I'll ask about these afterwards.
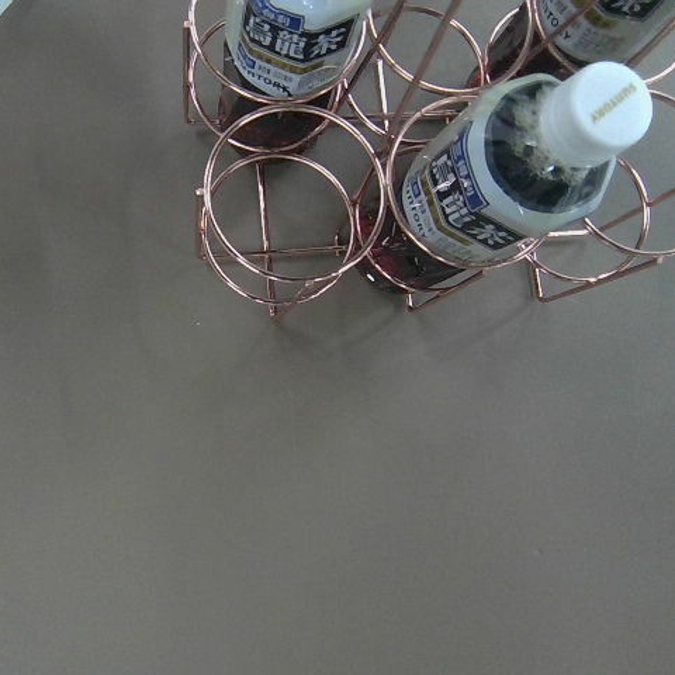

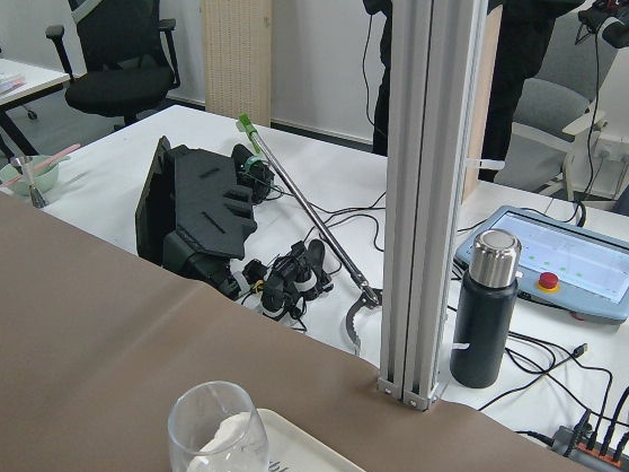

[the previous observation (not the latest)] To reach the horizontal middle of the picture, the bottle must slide left.
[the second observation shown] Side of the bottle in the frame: right.
